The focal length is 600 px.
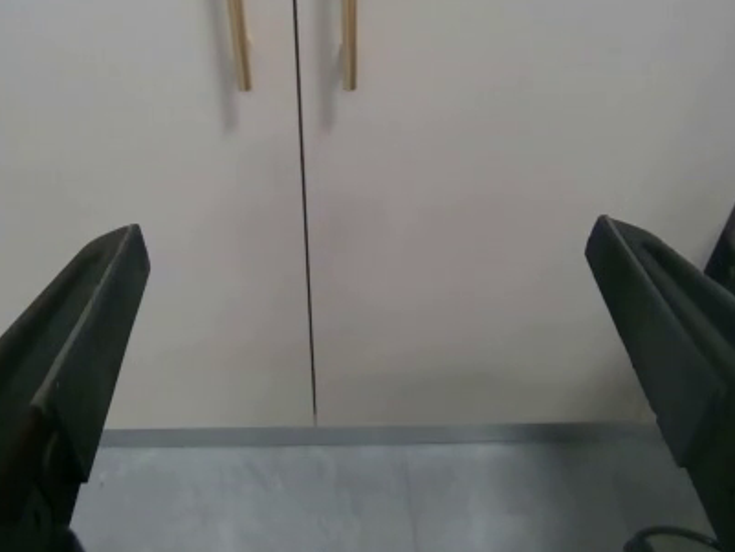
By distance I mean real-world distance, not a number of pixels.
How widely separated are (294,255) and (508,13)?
0.952ft

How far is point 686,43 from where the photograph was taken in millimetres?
491

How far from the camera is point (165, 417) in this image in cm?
74.8

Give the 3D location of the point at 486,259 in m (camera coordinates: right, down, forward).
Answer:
(0.119, -0.017, 0.620)

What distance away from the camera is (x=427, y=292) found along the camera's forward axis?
0.645 m

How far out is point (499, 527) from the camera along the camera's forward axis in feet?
2.653

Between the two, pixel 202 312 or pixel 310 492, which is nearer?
pixel 202 312

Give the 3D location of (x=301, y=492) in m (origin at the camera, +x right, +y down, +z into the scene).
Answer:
(-0.093, 0.300, 0.830)

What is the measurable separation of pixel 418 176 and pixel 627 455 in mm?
586

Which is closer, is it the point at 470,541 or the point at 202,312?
the point at 202,312

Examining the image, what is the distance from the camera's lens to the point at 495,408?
786mm

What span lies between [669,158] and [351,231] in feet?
0.978

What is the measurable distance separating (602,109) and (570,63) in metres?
0.054

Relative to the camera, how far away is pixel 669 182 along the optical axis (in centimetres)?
57.6

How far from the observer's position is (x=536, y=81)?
0.501m

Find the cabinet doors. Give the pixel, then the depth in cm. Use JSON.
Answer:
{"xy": [475, 169], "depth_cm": 55.1}

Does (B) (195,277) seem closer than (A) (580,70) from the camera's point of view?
No

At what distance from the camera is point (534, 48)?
0.484m
